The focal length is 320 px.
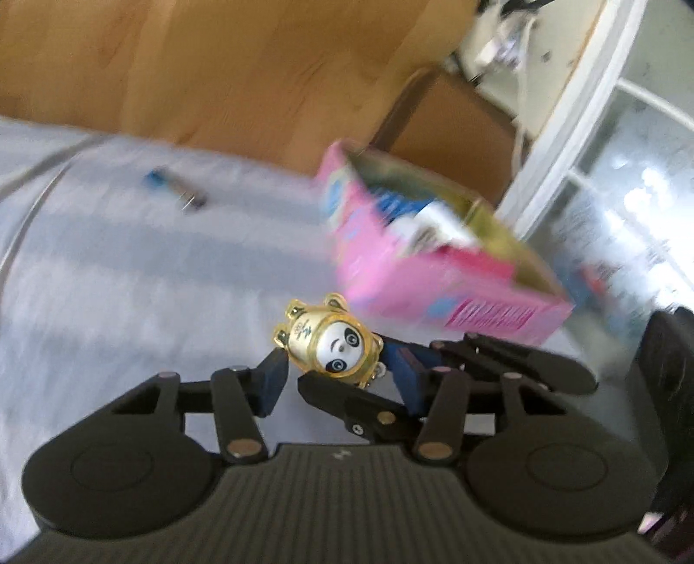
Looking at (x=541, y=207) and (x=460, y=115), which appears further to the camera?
(x=541, y=207)

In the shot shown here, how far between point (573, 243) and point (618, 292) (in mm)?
151

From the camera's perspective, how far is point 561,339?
40.9 centimetres

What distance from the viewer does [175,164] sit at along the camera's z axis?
34.1 cm

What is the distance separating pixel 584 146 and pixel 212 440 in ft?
2.627

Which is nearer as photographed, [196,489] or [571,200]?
[196,489]

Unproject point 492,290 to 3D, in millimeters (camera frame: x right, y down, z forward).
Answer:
(137, 7, 269)

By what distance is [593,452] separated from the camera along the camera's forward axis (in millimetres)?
47

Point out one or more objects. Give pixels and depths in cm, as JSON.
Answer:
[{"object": "blue lighter", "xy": [176, 191], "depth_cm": 28.0}, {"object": "small gold panda figurine", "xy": [332, 345], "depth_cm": 13.3}, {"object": "open pink tin", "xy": [434, 278], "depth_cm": 24.9}, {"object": "brown chair", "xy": [456, 126], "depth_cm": 48.2}, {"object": "wooden headboard", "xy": [195, 65], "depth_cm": 32.2}]

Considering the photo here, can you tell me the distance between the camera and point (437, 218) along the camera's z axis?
42.1 centimetres

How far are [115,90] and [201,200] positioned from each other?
0.804 ft

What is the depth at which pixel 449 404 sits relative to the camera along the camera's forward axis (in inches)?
3.02

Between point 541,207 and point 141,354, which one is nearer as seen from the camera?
point 141,354

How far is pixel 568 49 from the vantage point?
0.427 metres

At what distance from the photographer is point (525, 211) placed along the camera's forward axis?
2.120 feet

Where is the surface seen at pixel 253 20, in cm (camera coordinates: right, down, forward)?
(-11.0, -33.1, 29.9)

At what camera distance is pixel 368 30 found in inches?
13.70

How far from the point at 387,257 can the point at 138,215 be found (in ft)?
0.690
